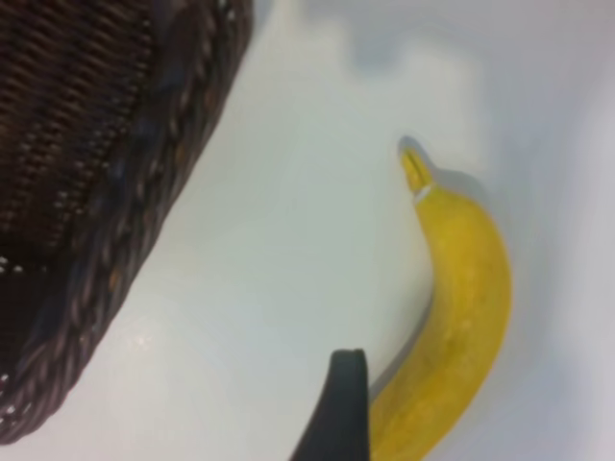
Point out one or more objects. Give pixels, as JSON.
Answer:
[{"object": "banana", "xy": [461, 307]}]

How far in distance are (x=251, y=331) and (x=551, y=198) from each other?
186 mm

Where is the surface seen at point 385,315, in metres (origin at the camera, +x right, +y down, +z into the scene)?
(0.045, 0.056, 0.292)

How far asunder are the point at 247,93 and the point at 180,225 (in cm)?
8.1

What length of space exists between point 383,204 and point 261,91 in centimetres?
9.5

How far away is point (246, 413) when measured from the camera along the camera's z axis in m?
0.283

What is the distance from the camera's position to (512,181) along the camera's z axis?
0.922 ft

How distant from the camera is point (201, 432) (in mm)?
279

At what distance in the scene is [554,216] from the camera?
0.933 ft

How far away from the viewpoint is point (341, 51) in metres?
0.278

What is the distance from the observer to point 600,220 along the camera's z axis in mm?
286

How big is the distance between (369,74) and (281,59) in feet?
0.166

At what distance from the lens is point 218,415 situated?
0.280 metres

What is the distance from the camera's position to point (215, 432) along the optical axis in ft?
0.919

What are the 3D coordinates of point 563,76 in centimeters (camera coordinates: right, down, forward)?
(13.8, -7.9, 27.2)
